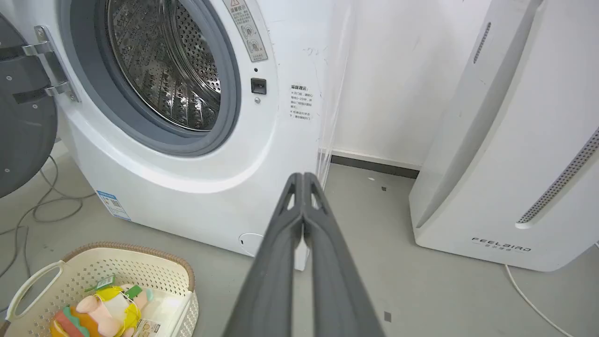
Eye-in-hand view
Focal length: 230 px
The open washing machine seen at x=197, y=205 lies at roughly 525 millimetres from the camera.
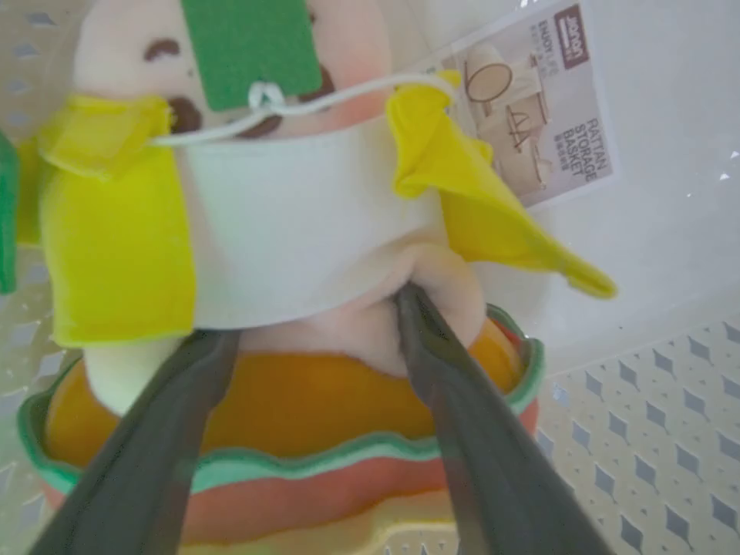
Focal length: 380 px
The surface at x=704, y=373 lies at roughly 144 millimetres from the camera.
